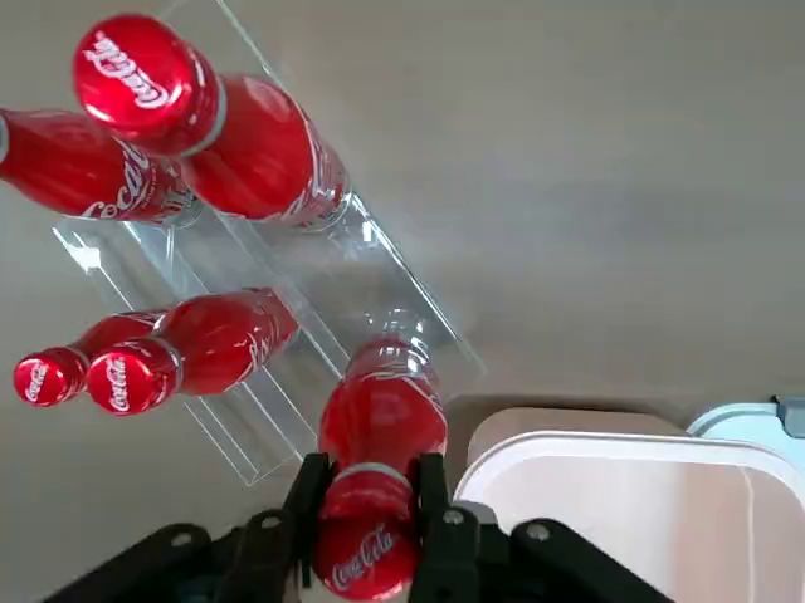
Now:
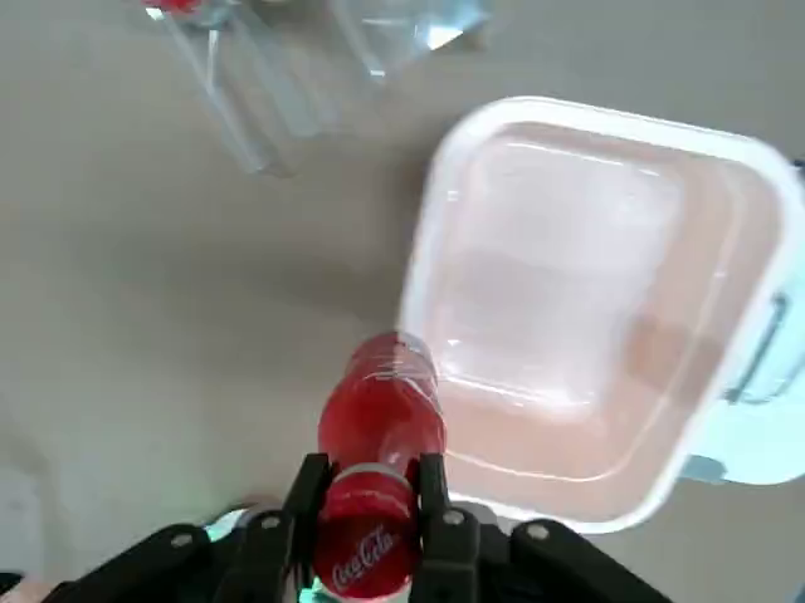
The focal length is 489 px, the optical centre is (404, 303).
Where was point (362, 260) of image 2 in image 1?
hidden
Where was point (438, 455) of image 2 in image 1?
on the gripper
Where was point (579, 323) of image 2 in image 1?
hidden
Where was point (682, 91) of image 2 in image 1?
[651, 352]
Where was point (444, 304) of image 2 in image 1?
hidden
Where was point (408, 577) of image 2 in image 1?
moved
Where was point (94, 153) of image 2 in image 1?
[81, 479]
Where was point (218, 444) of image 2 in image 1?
out of view
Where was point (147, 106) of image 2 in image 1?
[140, 427]
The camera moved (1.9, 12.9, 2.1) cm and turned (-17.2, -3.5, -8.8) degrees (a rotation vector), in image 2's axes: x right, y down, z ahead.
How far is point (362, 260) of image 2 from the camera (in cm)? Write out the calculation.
Same point in image 1: hidden, so can't triangulate
Depth: about 49.9 cm
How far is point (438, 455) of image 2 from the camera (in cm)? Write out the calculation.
Same point in image 1: it moves with the camera, so can't triangulate
Depth: about 14.2 cm
